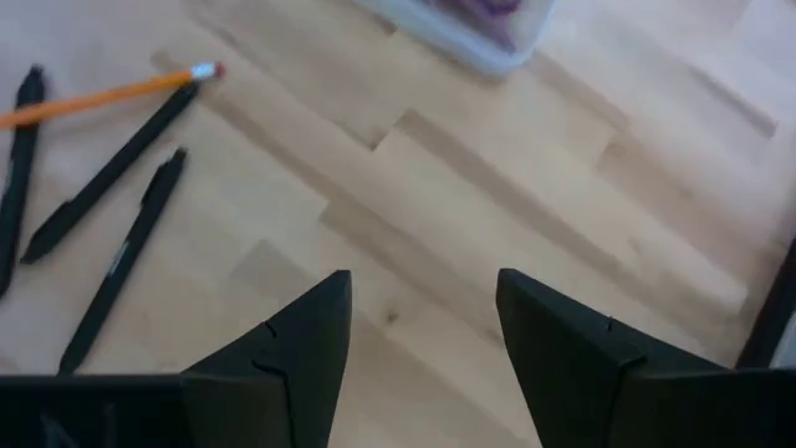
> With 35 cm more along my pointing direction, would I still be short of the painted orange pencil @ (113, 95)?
No.
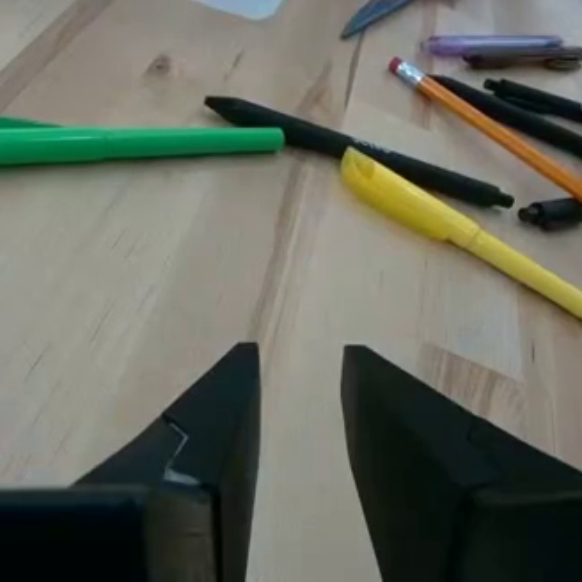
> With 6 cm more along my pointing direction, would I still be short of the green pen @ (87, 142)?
Yes.
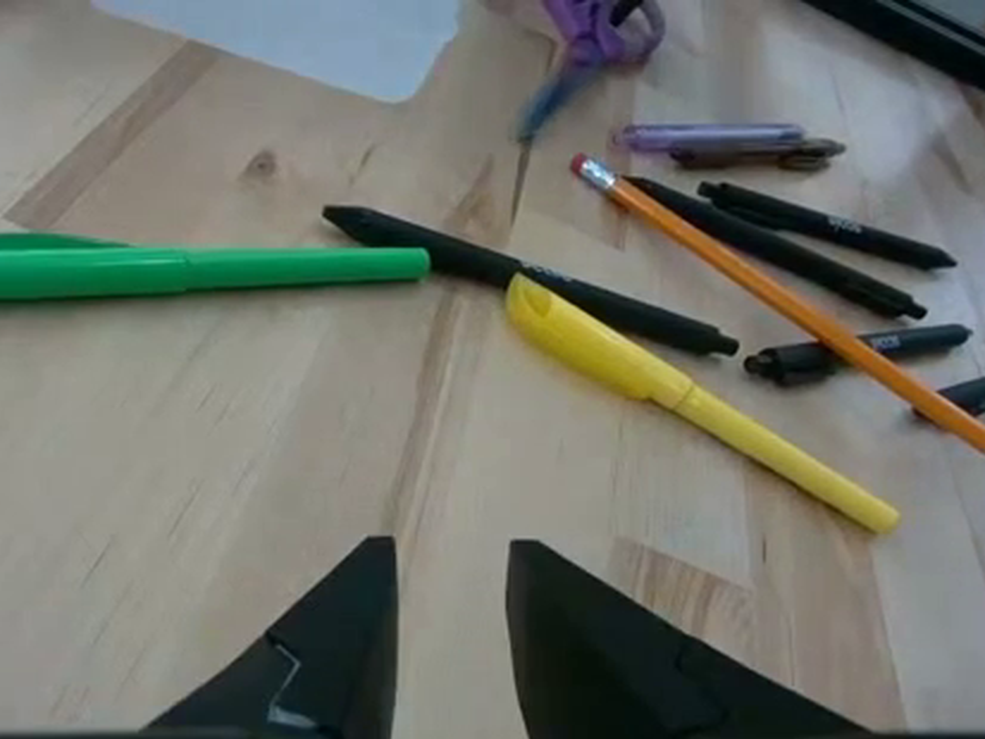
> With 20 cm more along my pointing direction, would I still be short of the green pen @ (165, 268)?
No.
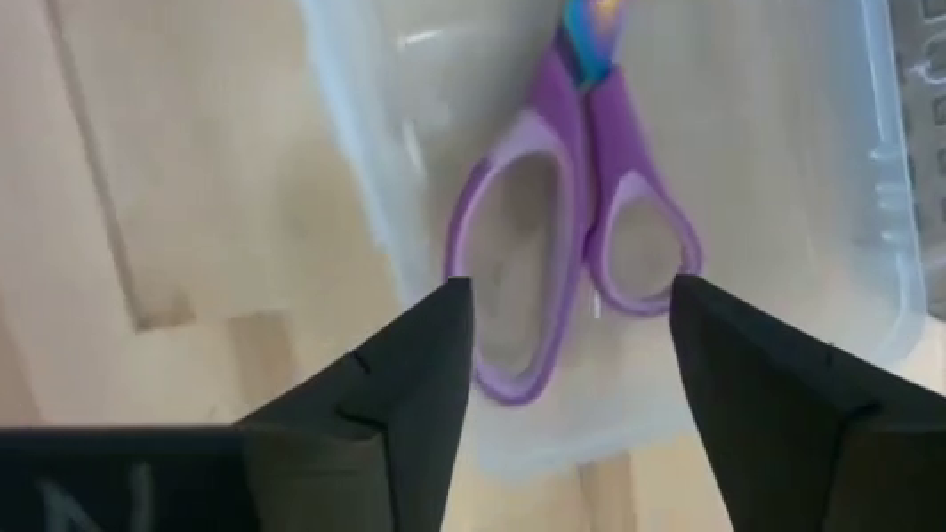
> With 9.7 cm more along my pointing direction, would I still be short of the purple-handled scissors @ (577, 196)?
No.
